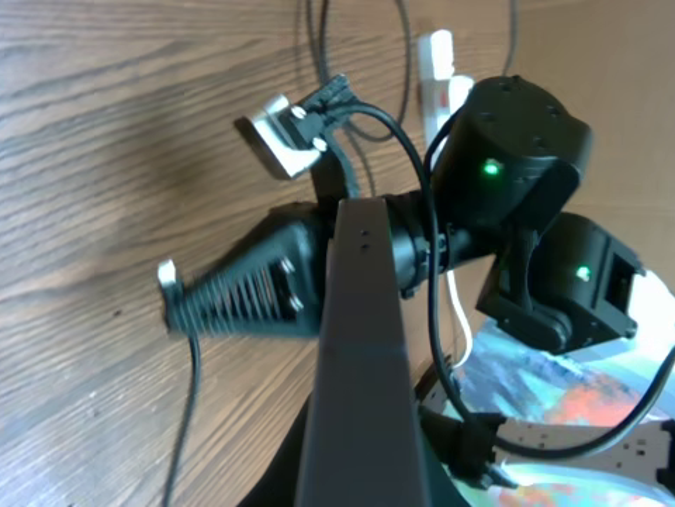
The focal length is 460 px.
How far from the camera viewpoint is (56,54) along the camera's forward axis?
264mm

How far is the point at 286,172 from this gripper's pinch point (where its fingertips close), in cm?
17.0

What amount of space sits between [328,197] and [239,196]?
13.3 centimetres

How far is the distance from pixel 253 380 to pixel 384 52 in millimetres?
387

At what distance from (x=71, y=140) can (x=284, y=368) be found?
27.0cm

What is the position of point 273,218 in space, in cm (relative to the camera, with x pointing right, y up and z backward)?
(-3.6, 1.9, -26.1)

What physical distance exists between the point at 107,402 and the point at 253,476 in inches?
7.12

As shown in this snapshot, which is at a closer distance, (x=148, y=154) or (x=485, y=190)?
(x=485, y=190)

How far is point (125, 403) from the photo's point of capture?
32.0cm

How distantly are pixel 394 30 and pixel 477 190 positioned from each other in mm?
380

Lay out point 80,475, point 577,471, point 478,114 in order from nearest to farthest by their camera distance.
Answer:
point 478,114 → point 80,475 → point 577,471

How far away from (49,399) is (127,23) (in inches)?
9.25

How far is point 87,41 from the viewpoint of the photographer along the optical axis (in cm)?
27.6

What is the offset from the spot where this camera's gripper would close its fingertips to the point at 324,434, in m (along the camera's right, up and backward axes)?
(-0.007, 0.008, 0.029)

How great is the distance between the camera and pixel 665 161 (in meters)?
0.80

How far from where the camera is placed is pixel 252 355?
1.353ft

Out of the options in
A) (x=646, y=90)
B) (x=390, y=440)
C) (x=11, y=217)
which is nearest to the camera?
(x=390, y=440)

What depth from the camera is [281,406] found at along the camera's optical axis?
0.45m

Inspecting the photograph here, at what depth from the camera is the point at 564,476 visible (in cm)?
44.8

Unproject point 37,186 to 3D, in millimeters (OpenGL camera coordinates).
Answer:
(-167, 37, -264)

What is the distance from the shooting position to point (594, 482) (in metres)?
0.42

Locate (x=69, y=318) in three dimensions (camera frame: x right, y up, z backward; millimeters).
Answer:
(-162, -40, -285)

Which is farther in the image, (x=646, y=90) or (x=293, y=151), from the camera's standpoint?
(x=646, y=90)

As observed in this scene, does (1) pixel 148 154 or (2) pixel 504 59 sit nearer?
(1) pixel 148 154

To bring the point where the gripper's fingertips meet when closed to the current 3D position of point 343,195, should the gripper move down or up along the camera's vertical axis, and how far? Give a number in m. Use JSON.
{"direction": "up", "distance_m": 0.067}

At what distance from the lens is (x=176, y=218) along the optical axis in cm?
33.6

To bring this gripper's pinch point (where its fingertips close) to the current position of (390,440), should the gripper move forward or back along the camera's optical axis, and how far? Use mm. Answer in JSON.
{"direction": "back", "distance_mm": 30}
